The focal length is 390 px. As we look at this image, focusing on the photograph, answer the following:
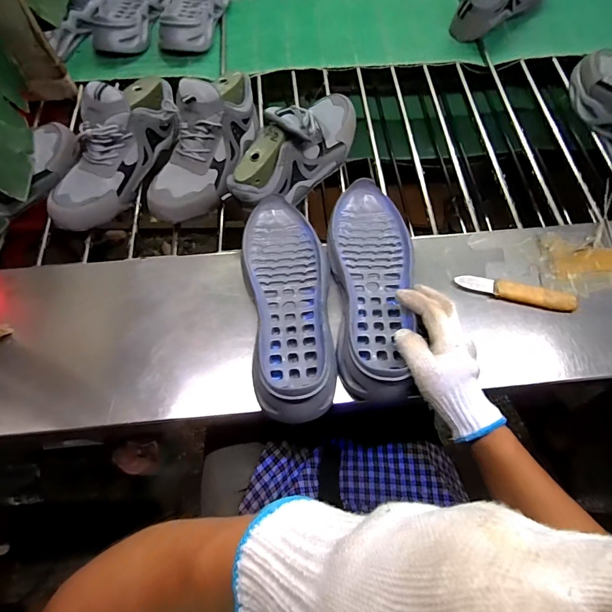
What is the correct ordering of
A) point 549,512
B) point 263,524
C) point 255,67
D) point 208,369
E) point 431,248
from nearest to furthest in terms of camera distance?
point 263,524, point 549,512, point 208,369, point 431,248, point 255,67

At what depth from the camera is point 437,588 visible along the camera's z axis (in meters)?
0.106

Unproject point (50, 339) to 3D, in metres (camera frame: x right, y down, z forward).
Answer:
(-0.413, 0.053, 0.626)

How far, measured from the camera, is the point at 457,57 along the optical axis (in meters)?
0.820

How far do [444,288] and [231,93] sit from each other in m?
0.460

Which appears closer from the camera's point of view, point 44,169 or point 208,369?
point 208,369

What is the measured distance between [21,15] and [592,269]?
96.8 centimetres

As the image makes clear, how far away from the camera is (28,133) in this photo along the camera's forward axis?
627 mm

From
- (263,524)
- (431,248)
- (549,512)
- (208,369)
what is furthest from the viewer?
(431,248)

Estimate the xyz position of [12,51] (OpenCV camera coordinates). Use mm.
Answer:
(-502, -434, 661)

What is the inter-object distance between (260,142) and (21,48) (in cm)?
48.1

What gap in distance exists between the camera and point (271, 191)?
0.565m

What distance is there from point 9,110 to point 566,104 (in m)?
1.023

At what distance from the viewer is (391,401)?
1.517ft

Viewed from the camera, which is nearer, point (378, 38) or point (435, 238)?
point (435, 238)

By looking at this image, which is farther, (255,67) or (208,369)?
(255,67)

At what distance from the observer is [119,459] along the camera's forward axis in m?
0.930

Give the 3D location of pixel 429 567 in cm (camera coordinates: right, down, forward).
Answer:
(3.5, 7.4, 11.0)

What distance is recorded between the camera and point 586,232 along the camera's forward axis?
1.942 feet

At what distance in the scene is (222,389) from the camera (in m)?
0.484

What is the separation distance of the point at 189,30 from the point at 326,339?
71.9 centimetres

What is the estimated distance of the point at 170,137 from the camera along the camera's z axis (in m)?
0.662

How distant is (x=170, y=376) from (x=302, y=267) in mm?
229
